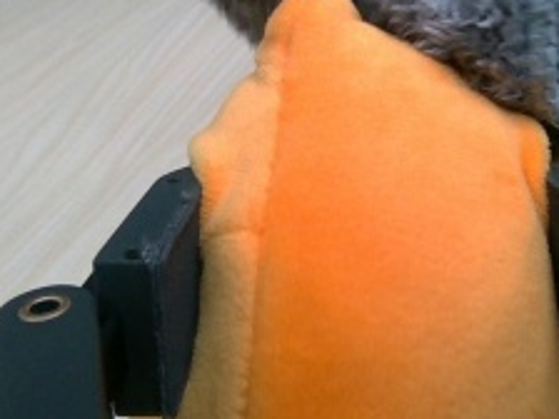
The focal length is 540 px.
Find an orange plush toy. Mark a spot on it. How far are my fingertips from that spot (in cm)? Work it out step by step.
Where the fingertips would meet: at (371, 195), depth ≈ 11.2 cm
Orange plush toy: at (378, 357), depth ≈ 7.8 cm
Ahead = object depth - fingertip depth = 7.8 - 11.2 = -3.4 cm
Right of the fingertips ≈ -0.2 cm
Down from the fingertips ≈ 2.1 cm
Total distance = √(ahead² + right² + down²) = √((-3.4)² + (-0.2)² + 2.1²) = 4.0 cm
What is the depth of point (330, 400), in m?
0.077
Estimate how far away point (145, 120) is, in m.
0.339
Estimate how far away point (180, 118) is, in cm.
33.7
